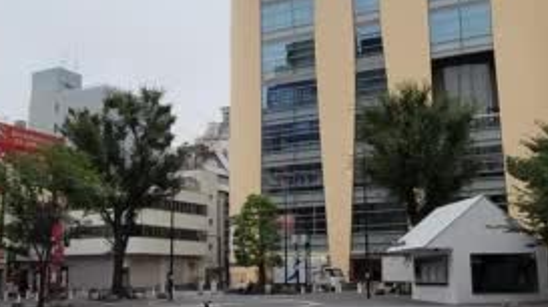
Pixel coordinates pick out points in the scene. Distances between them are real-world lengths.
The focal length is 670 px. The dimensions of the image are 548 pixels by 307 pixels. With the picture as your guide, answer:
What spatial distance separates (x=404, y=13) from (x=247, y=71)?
63.0 ft

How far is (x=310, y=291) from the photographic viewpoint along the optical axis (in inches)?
2190

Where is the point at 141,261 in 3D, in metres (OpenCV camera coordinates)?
(-14.79, 12.19, 75.65)

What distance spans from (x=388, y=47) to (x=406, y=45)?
1.86 m

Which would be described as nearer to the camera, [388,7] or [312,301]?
[312,301]

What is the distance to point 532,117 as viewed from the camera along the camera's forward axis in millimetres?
61420

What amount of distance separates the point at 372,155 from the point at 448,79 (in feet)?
77.6

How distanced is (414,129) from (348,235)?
23913 mm

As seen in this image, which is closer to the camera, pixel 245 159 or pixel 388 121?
pixel 388 121

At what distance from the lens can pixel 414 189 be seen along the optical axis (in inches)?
1874

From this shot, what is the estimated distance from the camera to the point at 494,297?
33333 mm

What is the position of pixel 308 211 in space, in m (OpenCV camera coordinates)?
(3.74, 6.31, 72.50)

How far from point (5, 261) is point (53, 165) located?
24.0m

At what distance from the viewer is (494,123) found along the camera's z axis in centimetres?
6529

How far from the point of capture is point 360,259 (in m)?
67.9

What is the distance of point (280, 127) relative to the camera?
75218 millimetres

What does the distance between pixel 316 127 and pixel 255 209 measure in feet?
52.8

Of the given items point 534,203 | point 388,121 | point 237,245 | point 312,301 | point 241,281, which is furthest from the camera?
point 241,281

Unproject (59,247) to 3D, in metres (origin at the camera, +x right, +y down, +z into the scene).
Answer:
(-14.95, 6.61, 47.29)

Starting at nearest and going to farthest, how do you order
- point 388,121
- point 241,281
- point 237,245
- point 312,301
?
point 312,301, point 388,121, point 237,245, point 241,281

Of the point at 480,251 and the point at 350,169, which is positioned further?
the point at 350,169

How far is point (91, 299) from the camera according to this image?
155 feet

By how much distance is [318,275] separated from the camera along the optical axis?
66206 millimetres
